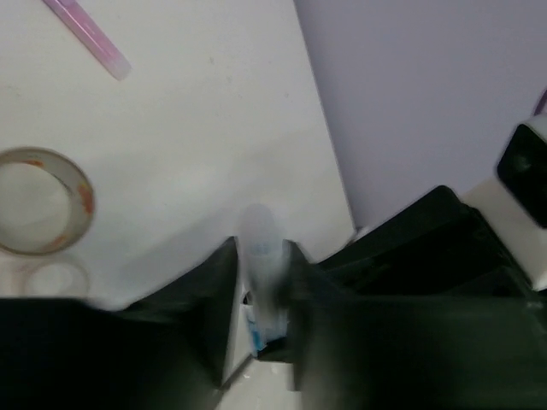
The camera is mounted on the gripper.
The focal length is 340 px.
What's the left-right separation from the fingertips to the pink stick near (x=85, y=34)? Left 184 millimeters.
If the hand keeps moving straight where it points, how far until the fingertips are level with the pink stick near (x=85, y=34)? About 261 millimeters.
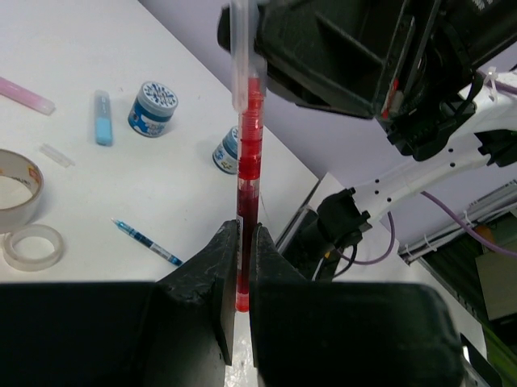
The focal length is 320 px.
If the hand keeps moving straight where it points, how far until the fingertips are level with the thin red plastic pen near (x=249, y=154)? About 9 millimeters.
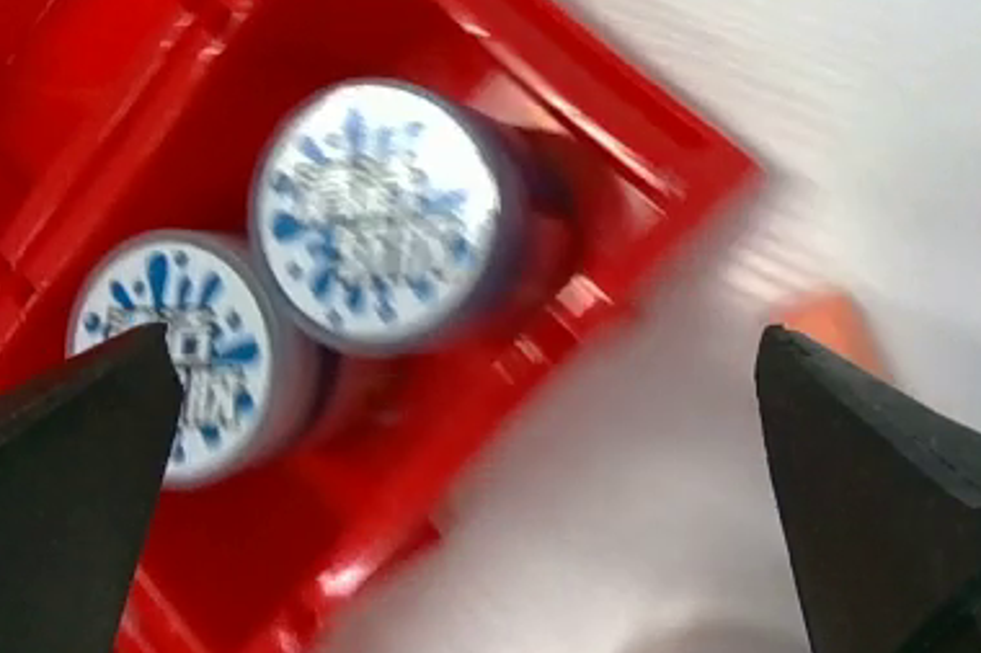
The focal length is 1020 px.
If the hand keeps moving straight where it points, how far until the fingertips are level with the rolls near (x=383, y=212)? About 70 millimeters.
